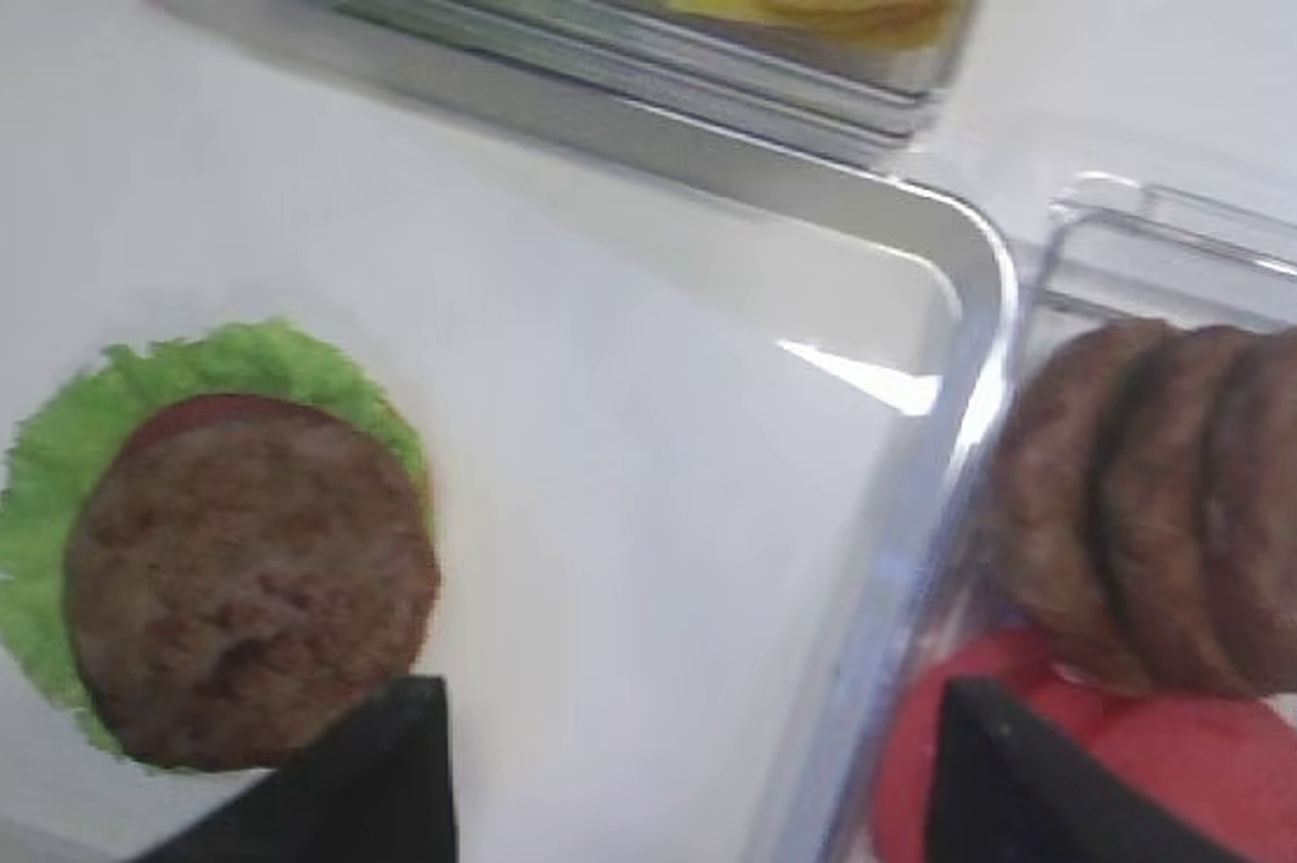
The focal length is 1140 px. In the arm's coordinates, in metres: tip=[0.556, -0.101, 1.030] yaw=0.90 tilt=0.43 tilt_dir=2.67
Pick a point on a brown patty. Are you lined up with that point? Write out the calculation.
Brown patty: pixel (254, 575)
Where the gripper would land: (749, 647)
Offset right in the picture ≈ -0.122 m
Offset up in the picture ≈ 0.019 m
Picture right, in the arm's axes = (cos(yaw), sin(yaw)) = (cos(0.90), sin(0.90)) = (0.622, 0.783)
Picture up, in the arm's axes = (-sin(yaw), cos(yaw)) = (-0.783, 0.622)
Move = offset right * picture right + offset up * picture up = -0.122 * (0.622, 0.783) + 0.019 * (-0.783, 0.622) = (-0.091, -0.084) m
Target = tip + move = (0.556, -0.101) + (-0.091, -0.084) = (0.465, -0.185) m
Distance to move = sqrt((-0.091)^2 + (-0.084)^2) = 0.124 m
Lined up (within 0.02 m)? 0.124 >= 0.02, so no
